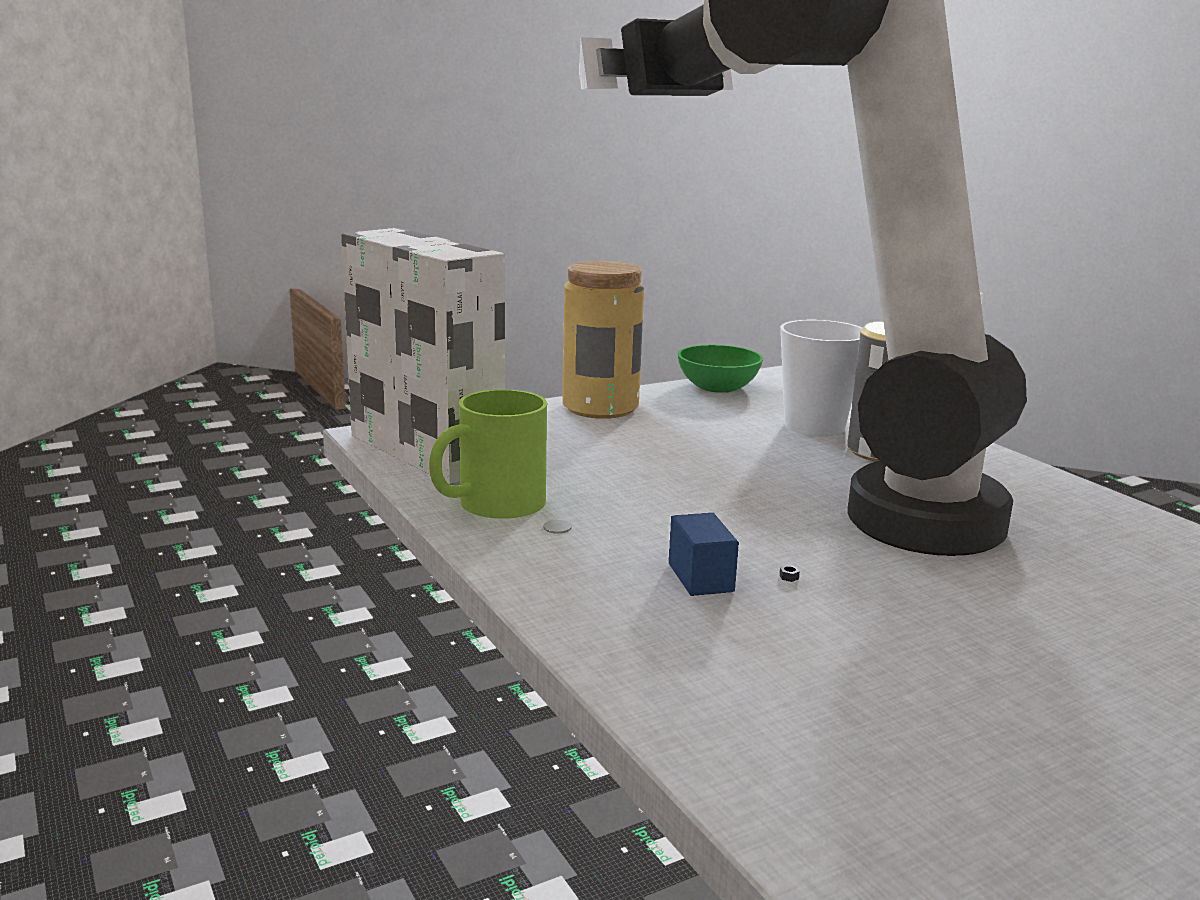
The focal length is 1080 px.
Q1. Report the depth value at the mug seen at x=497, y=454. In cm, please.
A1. Roughly 85.6 centimeters.

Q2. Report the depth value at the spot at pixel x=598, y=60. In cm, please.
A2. Roughly 87.9 centimeters.

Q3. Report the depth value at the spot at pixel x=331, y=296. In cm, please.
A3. Roughly 420.9 centimeters.

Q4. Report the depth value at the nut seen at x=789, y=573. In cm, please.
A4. Roughly 78.4 centimeters.

